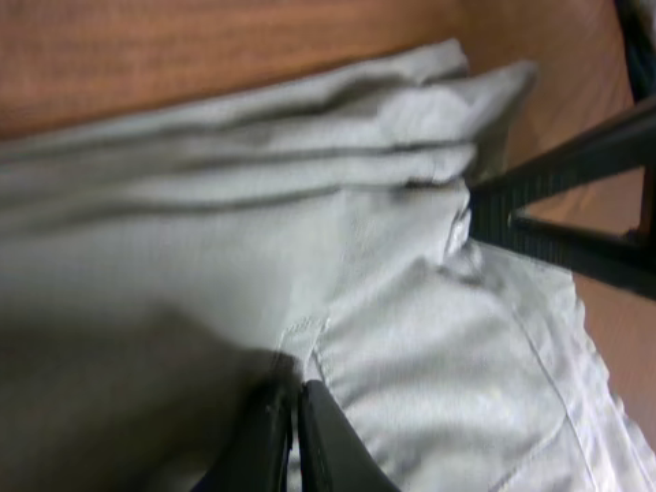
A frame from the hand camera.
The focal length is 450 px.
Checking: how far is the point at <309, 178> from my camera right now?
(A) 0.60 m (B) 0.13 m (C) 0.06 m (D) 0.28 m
B
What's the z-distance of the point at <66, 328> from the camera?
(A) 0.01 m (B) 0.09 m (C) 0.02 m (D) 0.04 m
B
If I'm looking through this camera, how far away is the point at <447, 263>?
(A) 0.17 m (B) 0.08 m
A
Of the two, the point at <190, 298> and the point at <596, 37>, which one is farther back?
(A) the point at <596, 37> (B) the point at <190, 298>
A
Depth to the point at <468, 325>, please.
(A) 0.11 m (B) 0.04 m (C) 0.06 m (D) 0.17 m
D
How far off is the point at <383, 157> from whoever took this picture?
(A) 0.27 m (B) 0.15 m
B
